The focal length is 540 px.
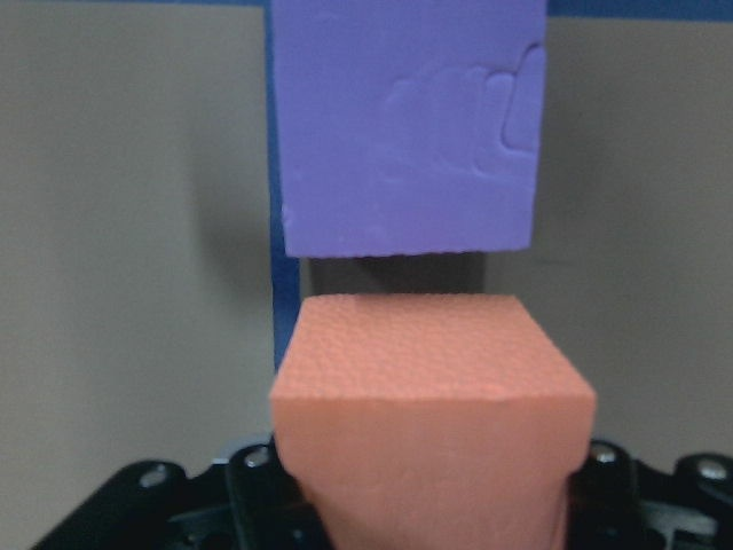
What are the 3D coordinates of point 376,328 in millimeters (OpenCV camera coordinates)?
(0, 13, 127)

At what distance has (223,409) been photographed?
0.200m

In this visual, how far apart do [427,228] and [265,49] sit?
9.6 cm

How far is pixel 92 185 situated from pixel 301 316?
9.6 cm

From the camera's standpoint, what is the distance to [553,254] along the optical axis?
0.191 metres

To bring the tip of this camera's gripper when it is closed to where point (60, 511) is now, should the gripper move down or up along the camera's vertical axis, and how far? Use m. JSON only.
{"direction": "down", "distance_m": 0.055}

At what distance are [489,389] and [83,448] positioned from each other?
0.172 m

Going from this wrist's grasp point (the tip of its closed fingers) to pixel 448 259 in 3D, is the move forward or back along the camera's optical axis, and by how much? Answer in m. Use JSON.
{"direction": "forward", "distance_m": 0.029}

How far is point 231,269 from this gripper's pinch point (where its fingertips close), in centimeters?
7.9

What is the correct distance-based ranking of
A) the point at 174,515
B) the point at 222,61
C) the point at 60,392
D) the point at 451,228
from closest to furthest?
the point at 174,515 → the point at 451,228 → the point at 222,61 → the point at 60,392

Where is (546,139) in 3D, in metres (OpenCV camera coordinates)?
(0.057, -0.045, 0.180)

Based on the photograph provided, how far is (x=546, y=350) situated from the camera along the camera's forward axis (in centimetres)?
11.6

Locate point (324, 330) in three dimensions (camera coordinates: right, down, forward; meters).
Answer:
(-0.012, 0.013, 0.125)

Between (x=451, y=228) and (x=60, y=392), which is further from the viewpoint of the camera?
(x=60, y=392)

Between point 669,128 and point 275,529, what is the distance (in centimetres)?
17.4

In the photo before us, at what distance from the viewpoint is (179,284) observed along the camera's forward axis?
18.7cm

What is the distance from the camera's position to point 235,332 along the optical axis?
0.633ft

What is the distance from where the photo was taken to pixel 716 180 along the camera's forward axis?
0.607ft

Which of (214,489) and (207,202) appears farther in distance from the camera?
(207,202)

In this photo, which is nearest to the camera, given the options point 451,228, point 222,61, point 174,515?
point 174,515

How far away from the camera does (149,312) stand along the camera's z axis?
7.45 inches

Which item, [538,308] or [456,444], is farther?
[538,308]

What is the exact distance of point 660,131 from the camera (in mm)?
181

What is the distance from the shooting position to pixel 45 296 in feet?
0.609

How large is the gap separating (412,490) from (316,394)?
2.6 centimetres

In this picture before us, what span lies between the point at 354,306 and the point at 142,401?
0.350 feet

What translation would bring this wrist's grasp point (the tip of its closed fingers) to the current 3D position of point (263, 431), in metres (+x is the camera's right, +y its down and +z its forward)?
(-0.054, 0.022, 0.044)
